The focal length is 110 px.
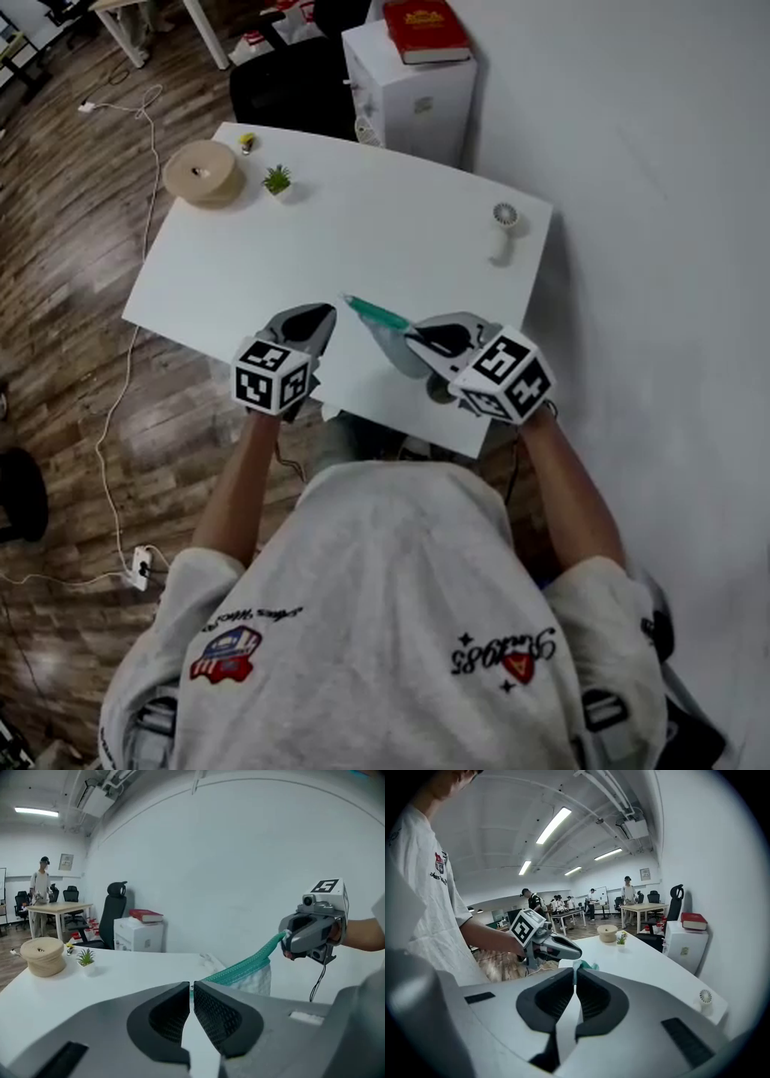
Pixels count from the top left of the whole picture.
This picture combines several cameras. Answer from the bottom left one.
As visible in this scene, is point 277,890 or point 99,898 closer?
point 277,890

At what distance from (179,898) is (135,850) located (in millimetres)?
897

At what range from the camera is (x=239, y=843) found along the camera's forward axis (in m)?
0.550

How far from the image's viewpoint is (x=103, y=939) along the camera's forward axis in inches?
42.51

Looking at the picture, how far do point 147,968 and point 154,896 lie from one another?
691 mm

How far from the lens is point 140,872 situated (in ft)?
3.305

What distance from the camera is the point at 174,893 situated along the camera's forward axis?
32.44 inches

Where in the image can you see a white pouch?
[258, 981]

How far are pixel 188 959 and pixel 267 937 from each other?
0.465m

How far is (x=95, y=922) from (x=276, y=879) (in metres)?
2.473

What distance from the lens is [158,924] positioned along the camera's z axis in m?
0.830

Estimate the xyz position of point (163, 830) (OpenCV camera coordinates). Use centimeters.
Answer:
(-27.9, -88.7, 82.5)

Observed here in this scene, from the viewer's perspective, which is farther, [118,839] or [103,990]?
[118,839]

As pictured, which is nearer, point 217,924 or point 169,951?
point 217,924

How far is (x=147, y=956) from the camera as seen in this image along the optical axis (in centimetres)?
50.7

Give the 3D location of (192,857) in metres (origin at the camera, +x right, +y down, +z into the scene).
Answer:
(-0.001, -0.482, 0.715)

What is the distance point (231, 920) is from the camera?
63.4 cm

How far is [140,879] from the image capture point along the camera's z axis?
1019 millimetres
